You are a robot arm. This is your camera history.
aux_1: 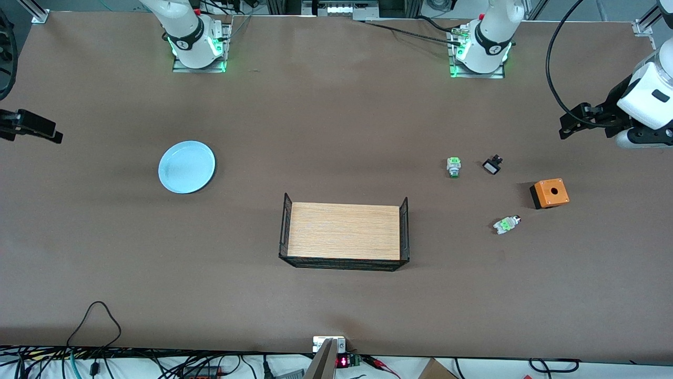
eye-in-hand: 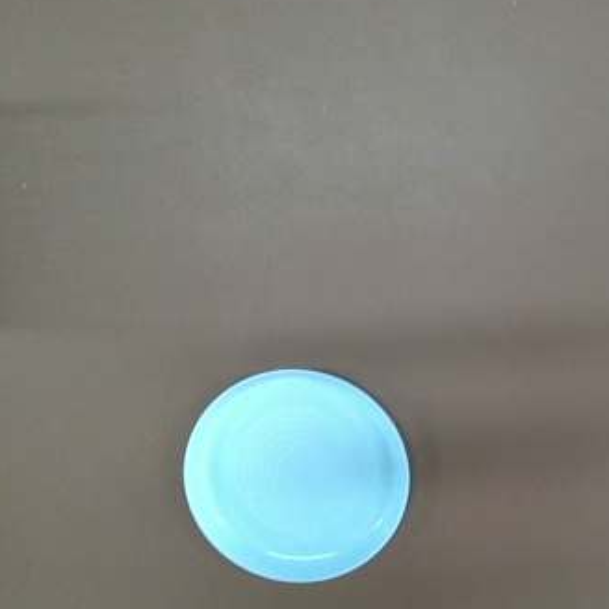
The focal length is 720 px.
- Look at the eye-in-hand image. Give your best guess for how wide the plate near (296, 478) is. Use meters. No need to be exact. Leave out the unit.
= 0.19
